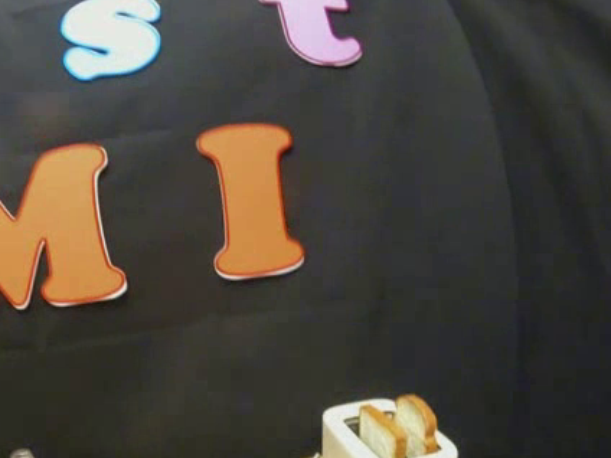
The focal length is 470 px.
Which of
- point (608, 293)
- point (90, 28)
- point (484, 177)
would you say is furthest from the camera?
point (484, 177)

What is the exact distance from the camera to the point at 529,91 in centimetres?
85.6

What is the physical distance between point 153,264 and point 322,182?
35.6 centimetres

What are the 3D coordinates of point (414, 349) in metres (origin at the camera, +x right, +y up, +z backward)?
(0.232, -0.270, -0.922)

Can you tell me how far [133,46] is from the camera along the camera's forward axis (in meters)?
0.80

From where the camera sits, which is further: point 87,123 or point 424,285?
point 424,285

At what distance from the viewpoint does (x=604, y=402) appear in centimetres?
68.6

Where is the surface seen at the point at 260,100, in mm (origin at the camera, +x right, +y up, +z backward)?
(-74, 283, -861)

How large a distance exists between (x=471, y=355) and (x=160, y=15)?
1.02m

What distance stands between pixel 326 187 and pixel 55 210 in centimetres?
49.4

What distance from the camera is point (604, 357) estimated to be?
0.71 metres

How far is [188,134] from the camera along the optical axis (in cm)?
81.8

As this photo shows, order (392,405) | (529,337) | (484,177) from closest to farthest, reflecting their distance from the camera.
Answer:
(392,405), (529,337), (484,177)

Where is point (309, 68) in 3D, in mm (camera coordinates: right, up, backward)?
(21, 372, -894)

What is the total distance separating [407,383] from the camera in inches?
36.04

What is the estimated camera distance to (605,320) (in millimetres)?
713

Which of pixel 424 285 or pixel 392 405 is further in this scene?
pixel 424 285

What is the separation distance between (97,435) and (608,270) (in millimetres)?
1022

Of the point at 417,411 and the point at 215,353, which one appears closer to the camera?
the point at 417,411

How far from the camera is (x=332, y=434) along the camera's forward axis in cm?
57.8

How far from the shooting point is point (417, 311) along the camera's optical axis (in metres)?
0.93

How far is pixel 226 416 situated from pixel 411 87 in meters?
0.85

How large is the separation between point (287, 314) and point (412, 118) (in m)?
0.53
